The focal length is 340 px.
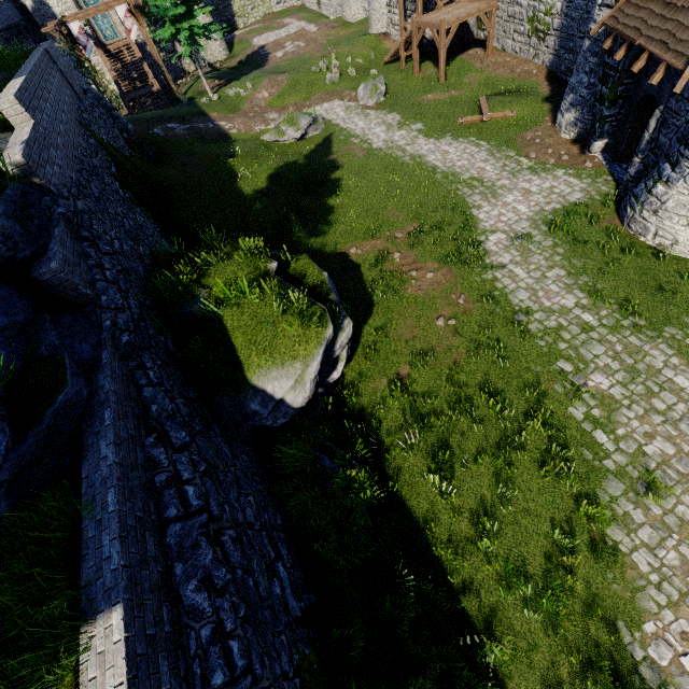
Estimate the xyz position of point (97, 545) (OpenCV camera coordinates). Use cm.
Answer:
(-320, 260, 447)

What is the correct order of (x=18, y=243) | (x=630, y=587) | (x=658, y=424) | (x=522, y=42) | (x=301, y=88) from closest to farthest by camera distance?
(x=18, y=243), (x=630, y=587), (x=658, y=424), (x=522, y=42), (x=301, y=88)

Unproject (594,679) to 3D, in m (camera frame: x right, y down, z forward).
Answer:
(4.49, 6.01, 6.18)

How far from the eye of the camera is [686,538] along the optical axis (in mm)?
7066

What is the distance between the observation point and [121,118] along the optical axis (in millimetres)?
20203

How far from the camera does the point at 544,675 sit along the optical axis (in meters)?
6.33

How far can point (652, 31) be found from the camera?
10.7 meters

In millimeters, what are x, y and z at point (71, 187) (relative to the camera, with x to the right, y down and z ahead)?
(-7383, -4238, 9320)

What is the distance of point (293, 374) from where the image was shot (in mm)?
7902

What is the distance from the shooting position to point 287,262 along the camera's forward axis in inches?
417

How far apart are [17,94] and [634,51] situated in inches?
783

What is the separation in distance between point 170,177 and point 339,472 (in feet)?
61.2

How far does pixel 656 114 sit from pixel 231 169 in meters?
19.0

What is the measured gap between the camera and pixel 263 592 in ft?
19.1

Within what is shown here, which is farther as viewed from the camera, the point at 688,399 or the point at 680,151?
the point at 680,151

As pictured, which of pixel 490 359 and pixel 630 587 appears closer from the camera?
pixel 630 587

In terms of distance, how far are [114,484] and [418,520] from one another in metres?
6.42

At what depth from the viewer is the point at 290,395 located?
7988 mm

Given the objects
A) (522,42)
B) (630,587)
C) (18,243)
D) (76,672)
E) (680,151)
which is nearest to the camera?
(76,672)

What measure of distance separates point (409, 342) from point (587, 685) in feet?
27.5

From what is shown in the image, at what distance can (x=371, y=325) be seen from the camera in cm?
1219

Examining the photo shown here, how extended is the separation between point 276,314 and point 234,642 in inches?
235

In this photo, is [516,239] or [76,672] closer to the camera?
[76,672]
